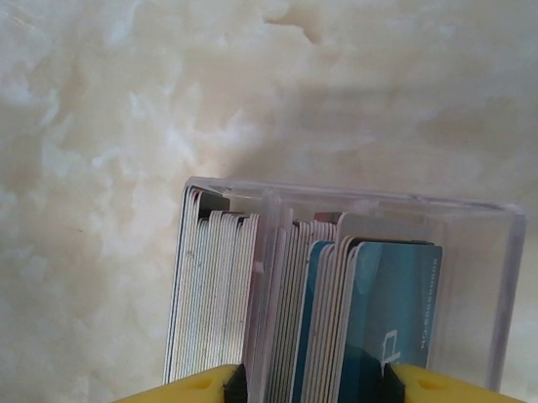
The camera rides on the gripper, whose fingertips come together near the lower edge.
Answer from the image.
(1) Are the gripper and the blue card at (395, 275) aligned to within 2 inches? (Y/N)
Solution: Y
